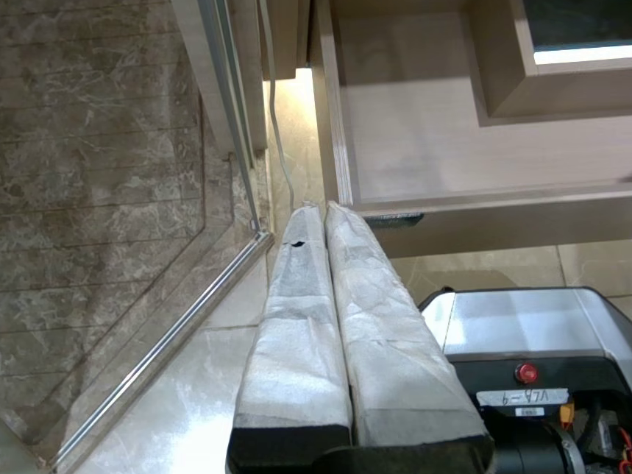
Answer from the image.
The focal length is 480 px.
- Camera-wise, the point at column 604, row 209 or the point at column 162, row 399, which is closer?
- The point at column 604, row 209
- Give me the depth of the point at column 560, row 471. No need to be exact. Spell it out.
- Sixty-seven centimetres
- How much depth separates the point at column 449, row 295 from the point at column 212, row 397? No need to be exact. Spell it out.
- Fifteen centimetres
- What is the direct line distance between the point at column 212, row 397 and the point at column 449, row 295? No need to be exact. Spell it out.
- Forty-five centimetres
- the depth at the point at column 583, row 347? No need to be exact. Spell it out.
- Sixty-eight centimetres
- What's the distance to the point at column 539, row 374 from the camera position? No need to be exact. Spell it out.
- Sixty-six centimetres
